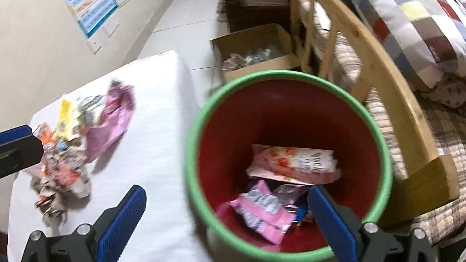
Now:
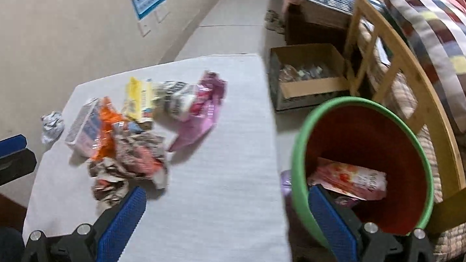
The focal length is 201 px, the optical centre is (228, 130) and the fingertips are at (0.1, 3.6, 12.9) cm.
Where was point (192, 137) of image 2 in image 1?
[99, 146]
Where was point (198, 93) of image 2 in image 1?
[107, 103]
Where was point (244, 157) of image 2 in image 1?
[149, 158]
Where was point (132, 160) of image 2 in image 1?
[55, 175]
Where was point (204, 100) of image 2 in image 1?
[113, 109]
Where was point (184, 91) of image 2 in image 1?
[99, 104]
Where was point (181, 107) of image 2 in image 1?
[93, 119]
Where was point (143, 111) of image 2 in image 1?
[72, 129]
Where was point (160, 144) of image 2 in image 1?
[78, 156]
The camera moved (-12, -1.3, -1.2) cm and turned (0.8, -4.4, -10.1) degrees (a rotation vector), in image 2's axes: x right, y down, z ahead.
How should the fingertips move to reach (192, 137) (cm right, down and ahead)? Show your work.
Match in image 1: (99, 146)
Lens distortion: too large to triangulate
Depth: about 27.2 cm
Right of the camera = (x - centre x) * depth / focal length = (192 - 228) * 27.2 / 201 = -4.9 cm
Down from the camera = (y - centre y) * depth / focal length = (137 - 130) * 27.2 / 201 = 0.9 cm
Offset = (right, down, depth) - fingertips = (-4.9, 0.9, 27.2) - (0.1, 3.6, 12.9) = (-5.0, -2.7, 14.3) cm
Between the fingers? no
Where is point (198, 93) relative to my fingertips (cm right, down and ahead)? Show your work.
Match in image 1: (107, 103)
Lens distortion: too large to triangulate
Depth: about 31.1 cm
Right of the camera: about -4.7 cm
Down from the camera: about -5.9 cm
Offset = (right, down, depth) - fingertips = (-4.7, -5.9, 31.1) - (0.1, 3.6, 12.9) = (-4.8, -9.5, 18.2) cm
Between the fingers? no
